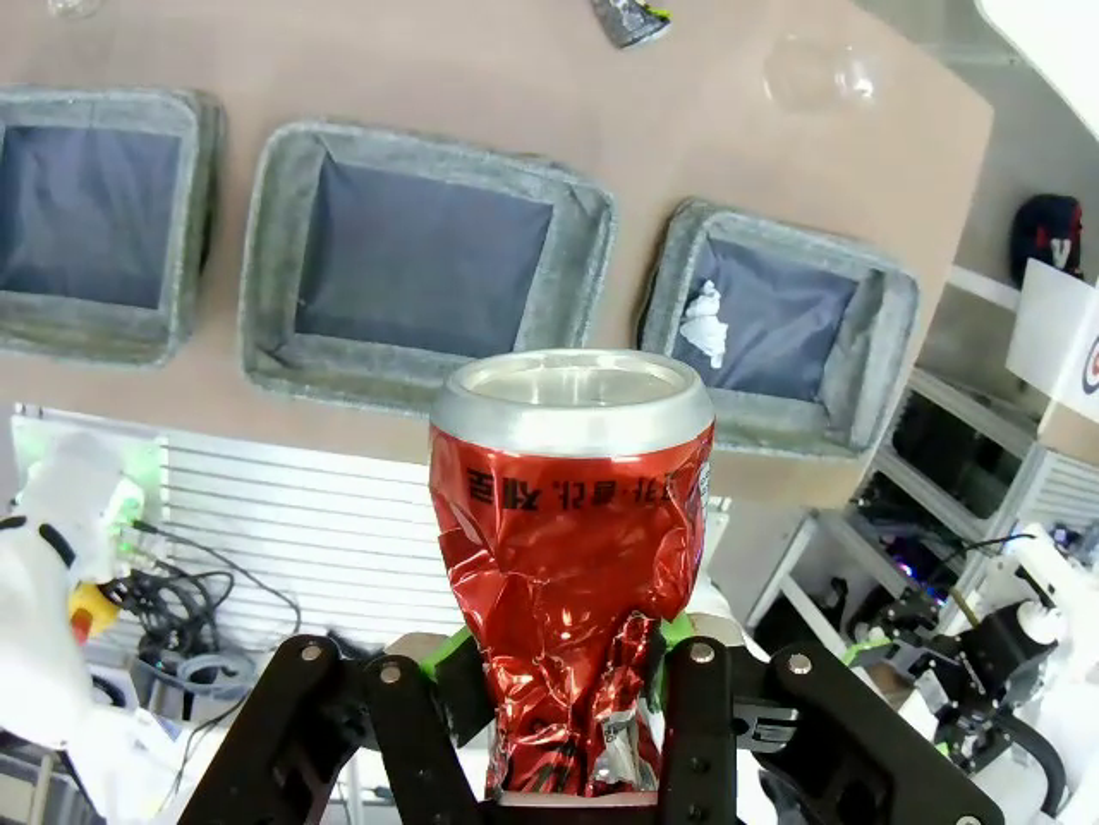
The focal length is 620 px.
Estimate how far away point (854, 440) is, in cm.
66.0
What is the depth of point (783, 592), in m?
2.069
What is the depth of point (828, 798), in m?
0.087
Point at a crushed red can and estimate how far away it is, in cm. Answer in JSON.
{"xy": [570, 454], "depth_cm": 10.3}
